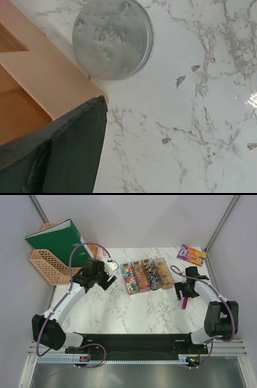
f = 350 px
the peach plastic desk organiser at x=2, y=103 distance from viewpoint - 14.7 inches.
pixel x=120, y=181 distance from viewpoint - 15.2 inches.
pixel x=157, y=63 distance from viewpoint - 13.6 inches.
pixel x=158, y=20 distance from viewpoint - 13.3 inches.
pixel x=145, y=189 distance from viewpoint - 14.8 inches.
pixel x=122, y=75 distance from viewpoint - 14.1 inches.
